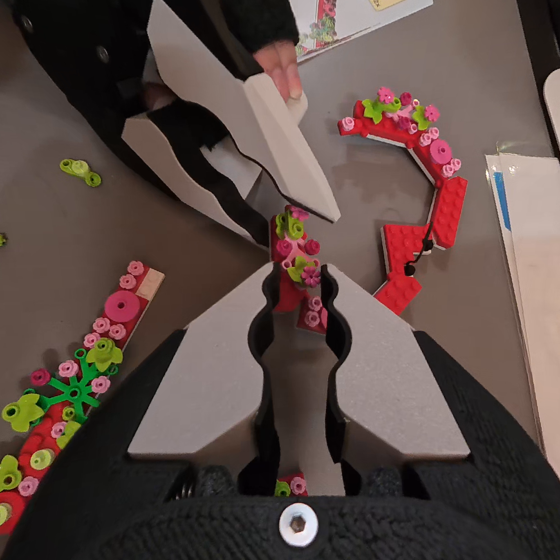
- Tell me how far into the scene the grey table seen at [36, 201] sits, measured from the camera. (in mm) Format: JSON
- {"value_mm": 189}
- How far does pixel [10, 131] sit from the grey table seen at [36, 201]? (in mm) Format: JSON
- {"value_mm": 45}
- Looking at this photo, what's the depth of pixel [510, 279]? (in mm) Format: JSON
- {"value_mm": 205}
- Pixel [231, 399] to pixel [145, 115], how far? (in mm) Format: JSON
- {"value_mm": 142}
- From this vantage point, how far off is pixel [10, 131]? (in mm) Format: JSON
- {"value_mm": 198}
